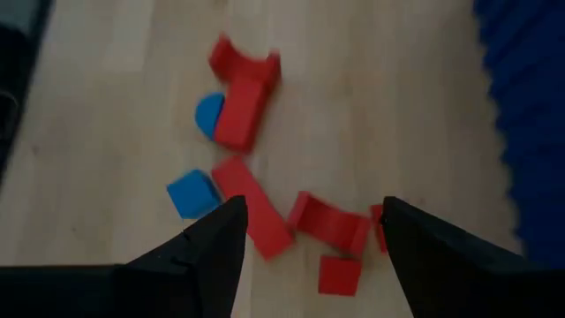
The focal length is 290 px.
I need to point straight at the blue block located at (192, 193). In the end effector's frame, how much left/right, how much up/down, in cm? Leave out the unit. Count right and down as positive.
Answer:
[-8.4, 5.1]
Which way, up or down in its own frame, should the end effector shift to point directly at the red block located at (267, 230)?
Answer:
down
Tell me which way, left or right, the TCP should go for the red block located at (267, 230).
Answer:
left
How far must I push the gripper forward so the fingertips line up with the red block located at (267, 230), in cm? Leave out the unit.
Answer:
10.5
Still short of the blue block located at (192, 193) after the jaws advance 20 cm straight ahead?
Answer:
no
